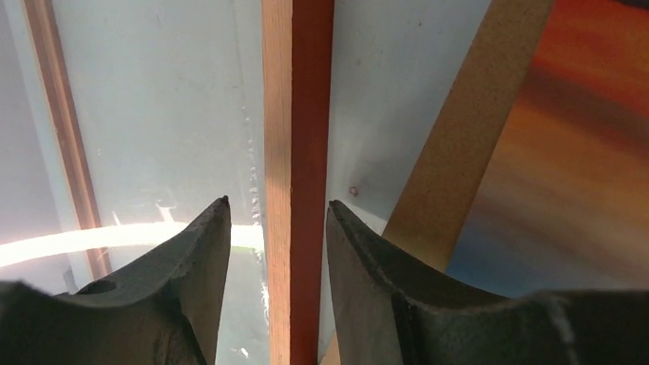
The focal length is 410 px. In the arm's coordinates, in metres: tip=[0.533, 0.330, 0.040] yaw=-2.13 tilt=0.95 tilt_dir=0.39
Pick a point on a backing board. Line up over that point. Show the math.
Backing board: pixel (484, 124)
Where the gripper would land: (279, 207)
Gap right in the image ≈ 0.061 m
Gap up in the image ≈ 0.043 m
Image right, in the arm's axes = (cos(yaw), sin(yaw)) = (cos(-2.13), sin(-2.13)) = (-0.531, -0.848)
Image up, in the arm's axes = (-sin(yaw), cos(yaw)) = (0.848, -0.531)
Move = gap right · image right + gap up · image up = 0.061 · (-0.531, -0.848) + 0.043 · (0.848, -0.531) = (0.004, -0.075) m
Target = tip + move = (0.533, 0.330) + (0.004, -0.075) = (0.537, 0.255) m
Length of the move = √(0.004² + (-0.075)²) = 0.075 m
Already lined up (within 0.02 m)? 0.075 ≥ 0.02, so no
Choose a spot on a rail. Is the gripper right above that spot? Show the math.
Rail: pixel (298, 124)
Where the gripper would land: (279, 207)
Gap right in the image ≈ 0.006 m
Gap up in the image ≈ 0.032 m
Image right, in the arm's axes = (cos(yaw), sin(yaw)) = (cos(-2.13), sin(-2.13)) = (-0.531, -0.848)
Image up, in the arm's axes = (-sin(yaw), cos(yaw)) = (0.848, -0.531)
Move = gap right · image right + gap up · image up = 0.006 · (-0.531, -0.848) + 0.032 · (0.848, -0.531) = (0.024, -0.022) m
Target = tip + move = (0.533, 0.330) + (0.024, -0.022) = (0.557, 0.308) m
Length of the move = √(0.024² + (-0.022)²) = 0.033 m
Lined up (within 0.02 m)? 0.033 ≥ 0.02, so no
